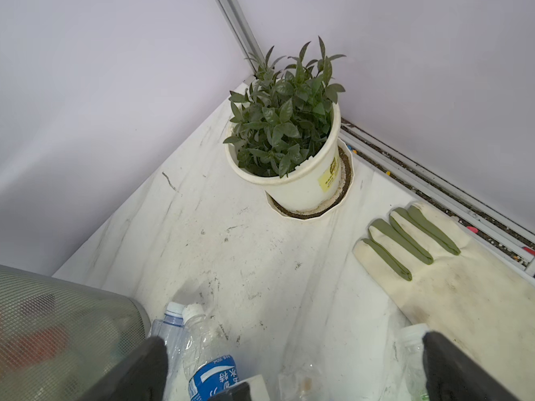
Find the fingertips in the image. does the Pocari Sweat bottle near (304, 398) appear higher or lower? Lower.
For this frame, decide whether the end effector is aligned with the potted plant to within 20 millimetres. Yep.
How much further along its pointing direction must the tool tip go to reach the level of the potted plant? ~246 millimetres.
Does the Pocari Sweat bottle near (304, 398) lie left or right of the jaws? Right.
